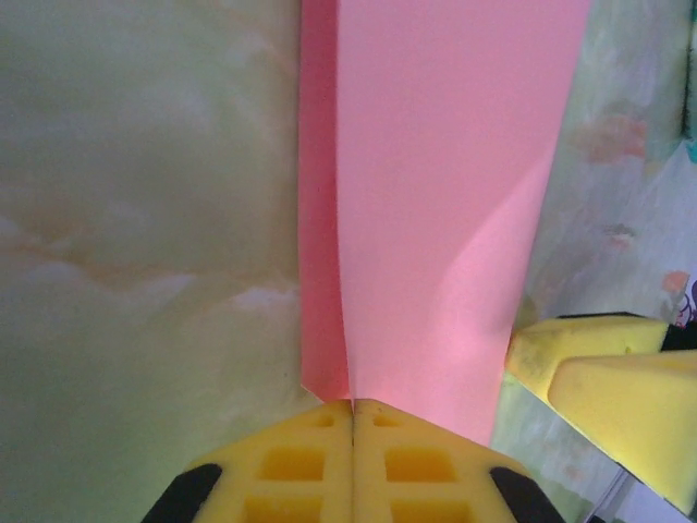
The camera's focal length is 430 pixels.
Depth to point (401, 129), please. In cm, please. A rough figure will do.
9 centimeters
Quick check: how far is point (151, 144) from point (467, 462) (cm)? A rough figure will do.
7 centimeters
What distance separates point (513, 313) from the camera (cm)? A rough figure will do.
16 centimeters
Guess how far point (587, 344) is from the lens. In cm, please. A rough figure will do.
16 centimeters
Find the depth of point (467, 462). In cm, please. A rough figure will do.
6 centimeters
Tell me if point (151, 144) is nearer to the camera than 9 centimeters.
yes
